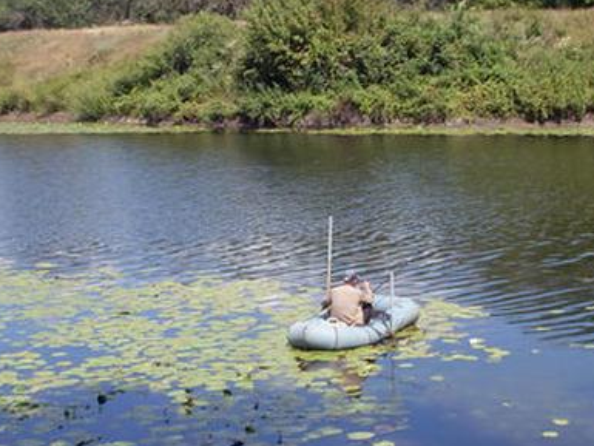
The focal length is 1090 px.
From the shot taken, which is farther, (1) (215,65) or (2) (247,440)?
(1) (215,65)

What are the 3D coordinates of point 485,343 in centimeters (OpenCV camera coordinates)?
(277, 177, 1589)

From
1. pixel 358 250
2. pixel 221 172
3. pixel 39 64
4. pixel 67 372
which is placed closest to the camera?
pixel 67 372

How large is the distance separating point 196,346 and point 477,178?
20.1 meters

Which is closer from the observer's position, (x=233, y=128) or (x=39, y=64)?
(x=233, y=128)

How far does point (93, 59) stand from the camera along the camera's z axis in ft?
247

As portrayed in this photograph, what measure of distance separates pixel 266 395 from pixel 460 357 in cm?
307

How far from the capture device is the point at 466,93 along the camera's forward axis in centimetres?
5489

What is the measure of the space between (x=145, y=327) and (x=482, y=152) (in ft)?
88.7

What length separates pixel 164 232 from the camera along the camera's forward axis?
86.8 ft

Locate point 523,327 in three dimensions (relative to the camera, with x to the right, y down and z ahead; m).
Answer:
(3.52, 1.63, 16.79)

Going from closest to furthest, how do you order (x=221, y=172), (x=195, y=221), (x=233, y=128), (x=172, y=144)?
(x=195, y=221)
(x=221, y=172)
(x=172, y=144)
(x=233, y=128)

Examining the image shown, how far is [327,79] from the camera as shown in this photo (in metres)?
58.6

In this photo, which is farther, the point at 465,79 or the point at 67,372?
the point at 465,79

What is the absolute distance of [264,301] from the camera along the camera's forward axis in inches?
740

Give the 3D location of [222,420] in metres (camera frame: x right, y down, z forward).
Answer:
(-0.88, 2.35, 12.90)

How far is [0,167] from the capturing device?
42003 millimetres

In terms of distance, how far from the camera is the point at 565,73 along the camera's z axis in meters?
53.3

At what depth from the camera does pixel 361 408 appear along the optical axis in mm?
13193

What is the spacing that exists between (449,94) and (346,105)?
5.48 meters

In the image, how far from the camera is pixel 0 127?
6405 cm

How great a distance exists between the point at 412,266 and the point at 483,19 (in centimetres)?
4274

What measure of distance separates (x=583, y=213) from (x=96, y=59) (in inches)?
2105
